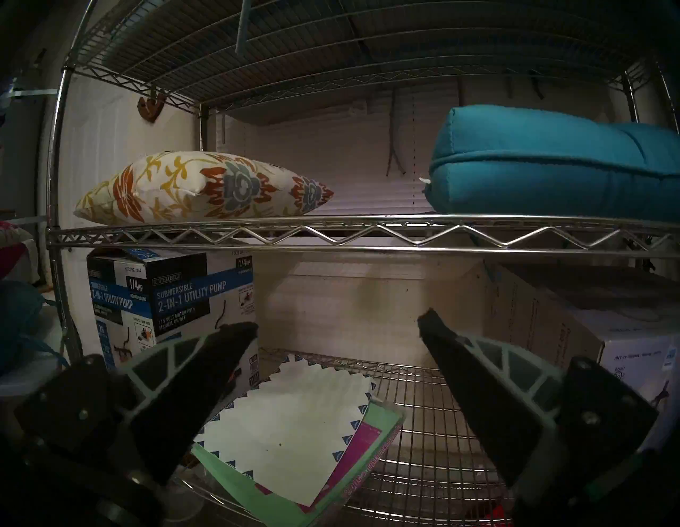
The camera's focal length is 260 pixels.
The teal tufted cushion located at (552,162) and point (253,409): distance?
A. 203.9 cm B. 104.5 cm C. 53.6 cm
C.
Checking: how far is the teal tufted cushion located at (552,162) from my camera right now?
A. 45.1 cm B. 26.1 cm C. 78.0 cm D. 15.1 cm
D.
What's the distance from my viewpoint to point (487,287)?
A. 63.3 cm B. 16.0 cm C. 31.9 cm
A.
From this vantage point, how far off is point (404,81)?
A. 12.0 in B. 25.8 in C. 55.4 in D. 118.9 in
B.
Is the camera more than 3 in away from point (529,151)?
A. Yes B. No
A.
